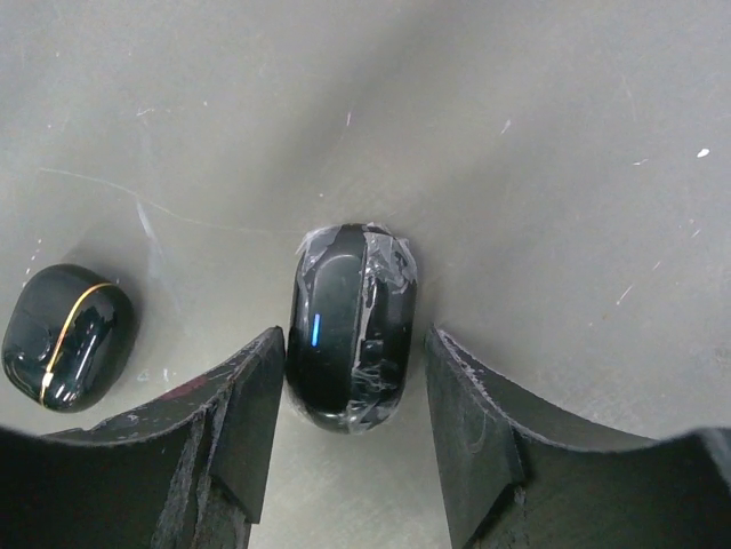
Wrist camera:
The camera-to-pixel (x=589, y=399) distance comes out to 14.1 cm.
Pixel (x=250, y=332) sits 16.6 cm from the camera.
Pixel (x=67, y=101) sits 18.3 cm from the camera.
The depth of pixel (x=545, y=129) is 14.3 cm.
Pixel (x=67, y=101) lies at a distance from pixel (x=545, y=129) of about 18.7 cm.
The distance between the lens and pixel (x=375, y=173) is 15.5 cm.
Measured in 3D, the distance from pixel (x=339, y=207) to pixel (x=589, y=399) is 10.4 cm.
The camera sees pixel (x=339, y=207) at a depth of 15.8 cm.
